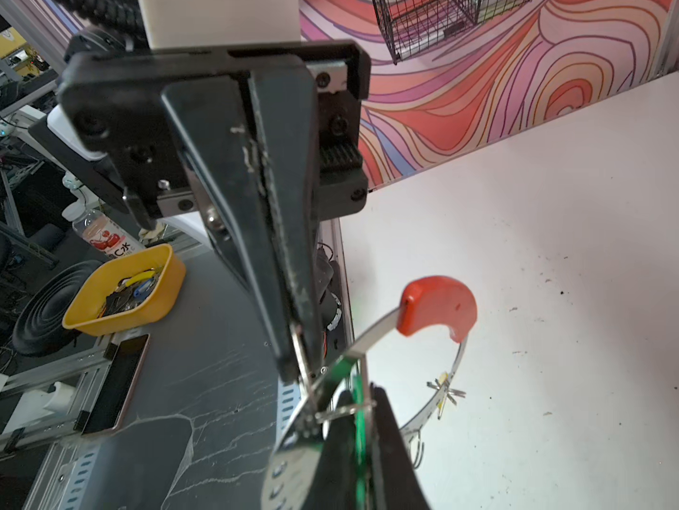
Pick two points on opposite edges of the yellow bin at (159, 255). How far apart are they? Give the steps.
Physical size ~ 26.0 cm
Edge pixels: (65, 313), (185, 273)
Apparent size = sqrt((185 - 65)**2 + (313 - 273)**2) = 126 px
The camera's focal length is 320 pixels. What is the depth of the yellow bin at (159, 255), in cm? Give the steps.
Depth = focal length * physical size / apparent size = 320 * 26.0 / 126 = 66.0 cm
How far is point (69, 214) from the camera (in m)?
0.69
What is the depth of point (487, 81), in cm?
64.7
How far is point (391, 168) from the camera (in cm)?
75.1
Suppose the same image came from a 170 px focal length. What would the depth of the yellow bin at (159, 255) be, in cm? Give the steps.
Depth = focal length * physical size / apparent size = 170 * 26.0 / 126 = 35.1 cm
